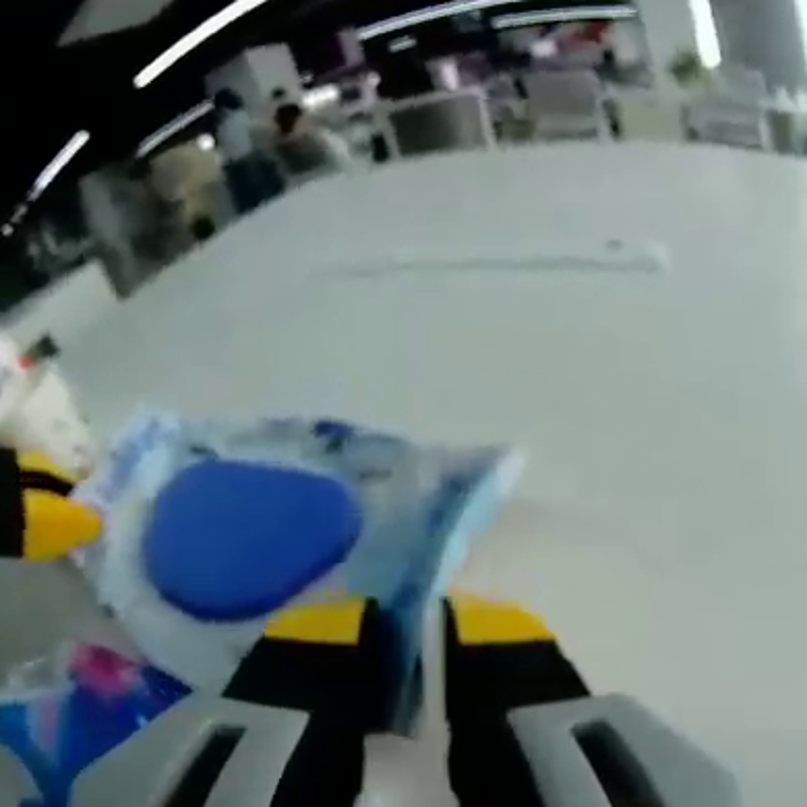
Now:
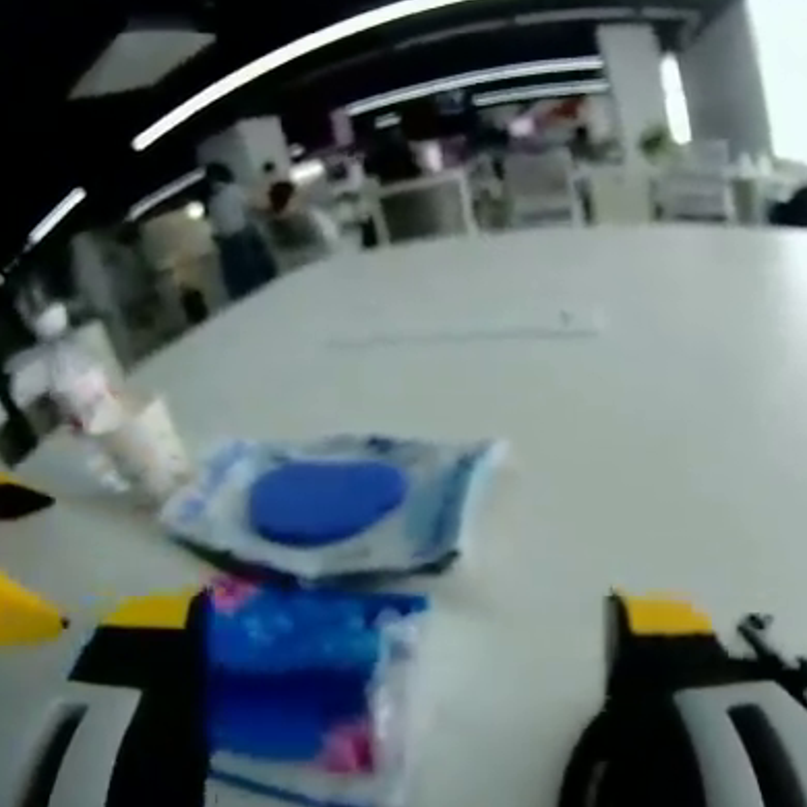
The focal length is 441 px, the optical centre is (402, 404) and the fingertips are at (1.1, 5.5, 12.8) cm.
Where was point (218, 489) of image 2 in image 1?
[121, 495]
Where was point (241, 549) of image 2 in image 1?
[123, 609]
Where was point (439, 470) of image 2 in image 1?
[413, 501]
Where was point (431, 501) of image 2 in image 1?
[393, 560]
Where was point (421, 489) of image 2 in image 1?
[380, 534]
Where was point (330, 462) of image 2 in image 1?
[261, 465]
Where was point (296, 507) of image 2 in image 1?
[204, 551]
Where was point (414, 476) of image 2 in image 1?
[373, 508]
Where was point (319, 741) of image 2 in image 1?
out of view
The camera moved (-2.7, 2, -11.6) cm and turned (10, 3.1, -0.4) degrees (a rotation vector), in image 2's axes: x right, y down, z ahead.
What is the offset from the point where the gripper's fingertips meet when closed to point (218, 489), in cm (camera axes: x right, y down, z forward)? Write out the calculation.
Same point in image 1: (121, 495)
Lens distortion: too large to triangulate
Depth ≈ 29.4 cm
Right of the camera ≈ -13.3 cm
Down from the camera ≈ 6.1 cm
Offset = (right, down, depth) − fingertips = (-13.3, 6.1, 29.4) − (1.1, 5.5, 12.8) = (-14.4, 0.6, 16.6) cm
Between the fingers? no
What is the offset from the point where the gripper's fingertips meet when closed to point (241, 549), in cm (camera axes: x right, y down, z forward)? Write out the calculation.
Same point in image 1: (123, 609)
Lens distortion: too large to triangulate
Depth ≈ 23.1 cm
Right of the camera ≈ -9.2 cm
Down from the camera ≈ 8.3 cm
Offset = (right, down, depth) − fingertips = (-9.2, 8.3, 23.1) − (1.1, 5.5, 12.8) = (-10.3, 2.8, 10.3) cm
Between the fingers? no
